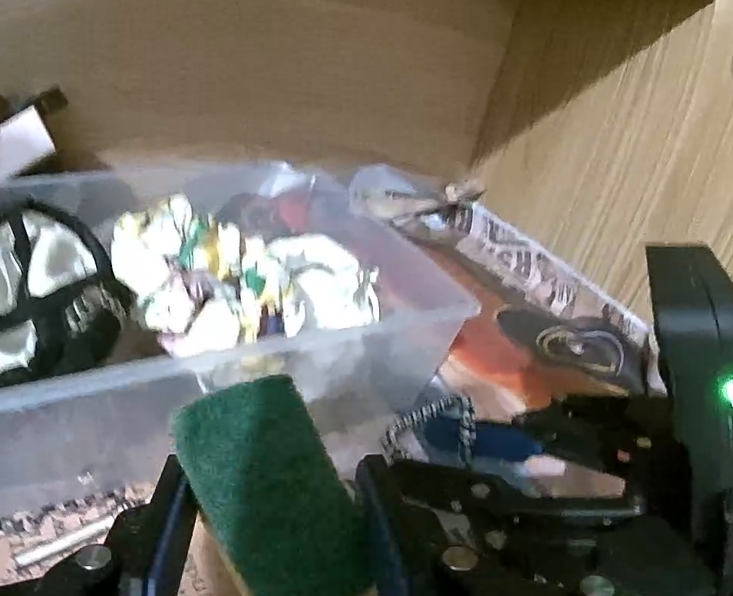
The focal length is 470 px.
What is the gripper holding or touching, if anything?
It is holding a sponge with a dark green scouring side between its black jaws.
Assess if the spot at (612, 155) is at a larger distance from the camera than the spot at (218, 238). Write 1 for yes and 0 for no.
1
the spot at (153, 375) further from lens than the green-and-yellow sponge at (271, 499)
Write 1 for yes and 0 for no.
1
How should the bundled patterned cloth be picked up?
Pinch a raised fold of the fabric gently and lift it straight up so it doesn't snag.
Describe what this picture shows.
A black gripper works in front of an open, see-through container with crumpled cloth and a black-and-white item inside, on a surface covered with printed paper beside a wood-grain panel.
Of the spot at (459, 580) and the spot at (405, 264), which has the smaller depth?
The spot at (459, 580).
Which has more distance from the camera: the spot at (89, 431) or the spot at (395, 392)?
The spot at (395, 392).
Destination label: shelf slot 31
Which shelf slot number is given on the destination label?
Slot 31
